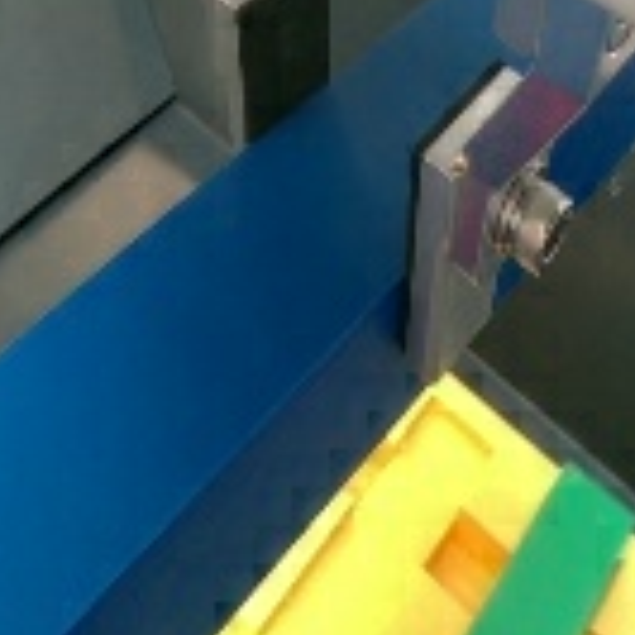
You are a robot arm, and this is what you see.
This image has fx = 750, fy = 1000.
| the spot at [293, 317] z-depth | 12.6 centimeters. |
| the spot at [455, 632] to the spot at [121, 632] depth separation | 22.1 centimeters. |
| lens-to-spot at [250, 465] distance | 11.6 centimeters. |
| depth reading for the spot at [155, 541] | 10.4 centimeters. |
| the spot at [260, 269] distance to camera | 13.3 centimeters. |
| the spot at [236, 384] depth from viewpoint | 11.9 centimeters. |
